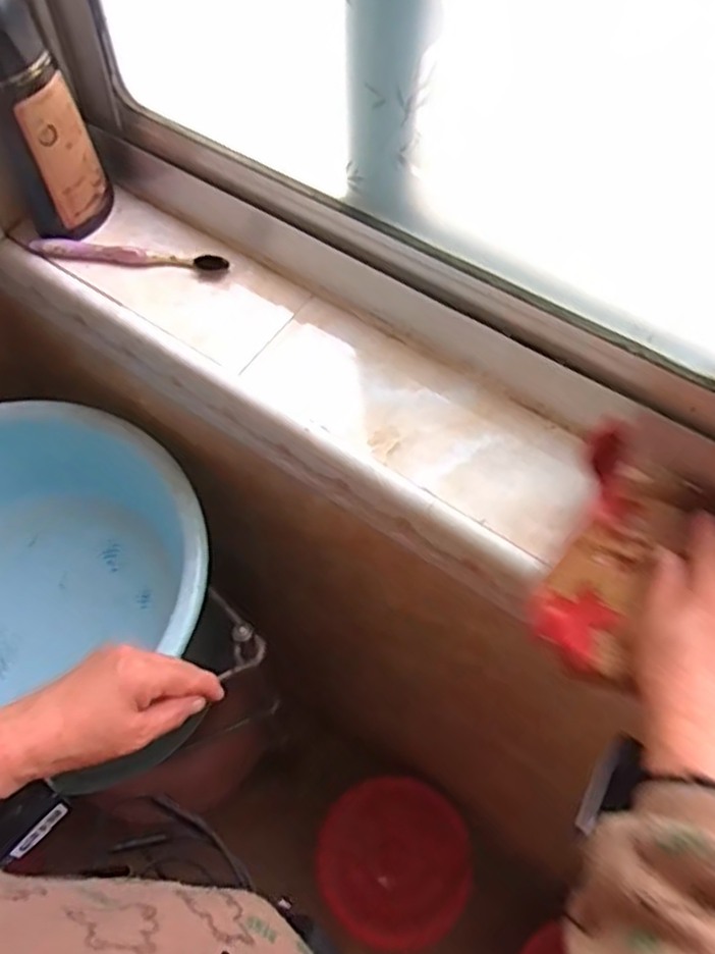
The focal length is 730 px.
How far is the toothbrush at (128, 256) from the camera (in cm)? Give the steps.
Edge pixels: (28, 246), (229, 267)
True size parallel to the image plane ~ 18.1 cm
Apparent size = sqrt((229 - 28)**2 + (267 - 246)**2) = 202 px
Distance = focal length * true size / apparent size = 730 * 18.1 / 202 = 65.4 cm
